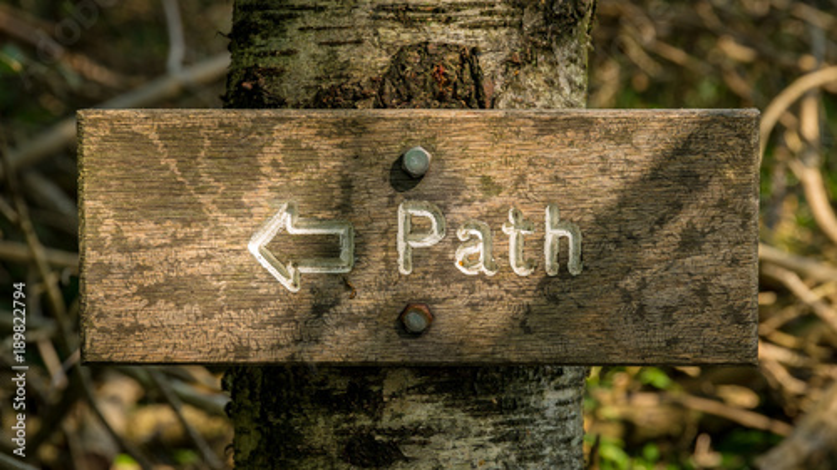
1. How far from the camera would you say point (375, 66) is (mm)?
686 millimeters
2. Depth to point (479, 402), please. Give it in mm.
682 millimeters
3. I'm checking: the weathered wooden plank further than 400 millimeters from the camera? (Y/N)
Y
